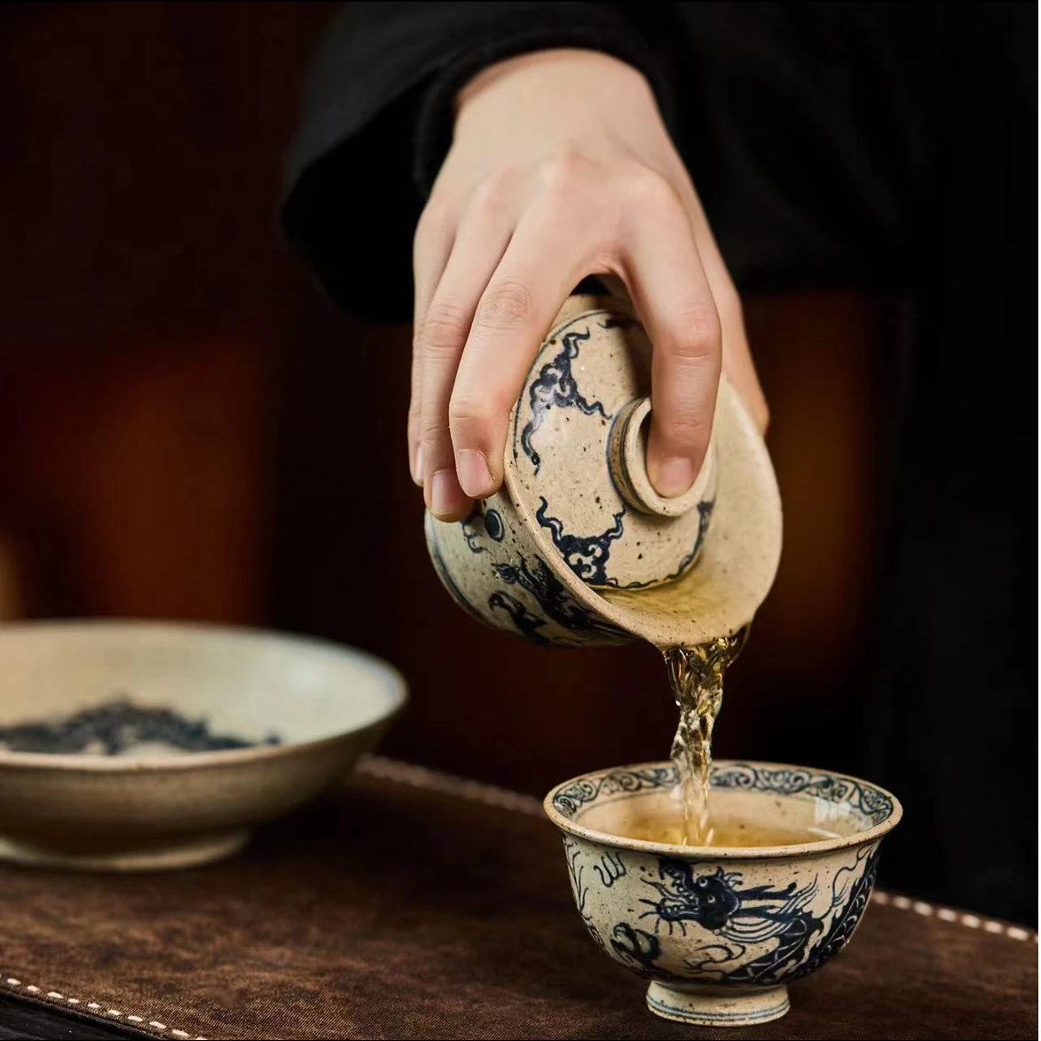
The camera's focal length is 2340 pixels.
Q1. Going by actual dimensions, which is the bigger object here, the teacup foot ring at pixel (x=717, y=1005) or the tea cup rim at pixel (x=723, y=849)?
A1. tea cup rim

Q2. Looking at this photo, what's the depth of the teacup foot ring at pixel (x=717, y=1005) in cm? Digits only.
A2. 57.3

